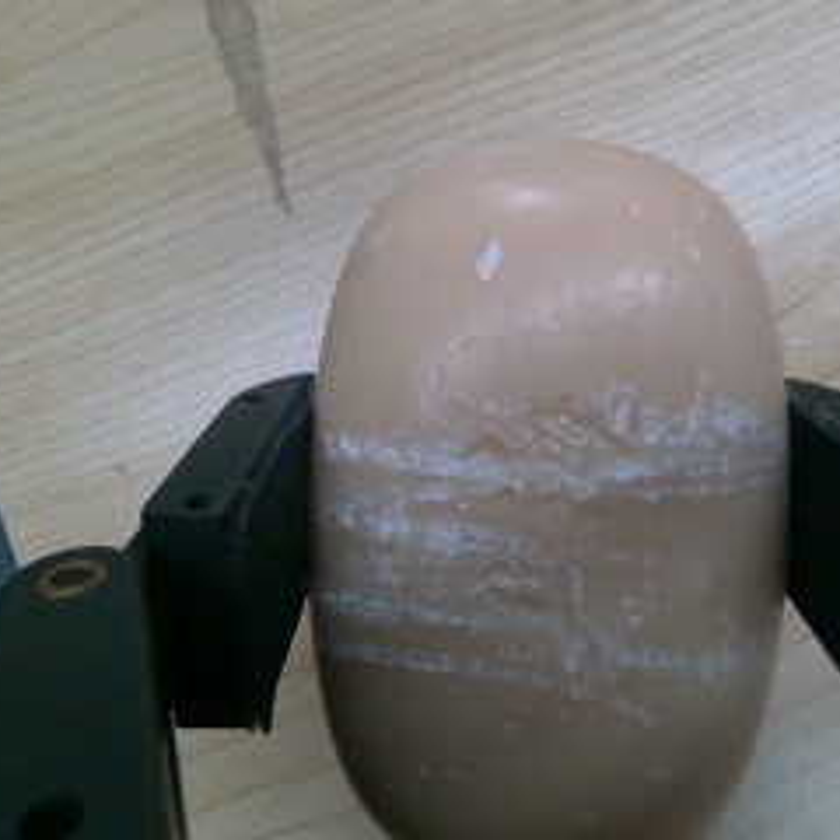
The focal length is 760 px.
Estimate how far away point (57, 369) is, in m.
0.14
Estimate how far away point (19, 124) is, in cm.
14.4
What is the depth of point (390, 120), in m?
0.14
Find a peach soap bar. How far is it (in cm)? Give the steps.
Position in the image: (551, 470)
Endpoints: (316, 490), (785, 490)
Span in the image = 785 - 316 = 469 px
Real span ≈ 4.8 cm
Distance from the camera = focal length × real span / span in the image = 760 × 4.8 / 469 = 7.8 cm
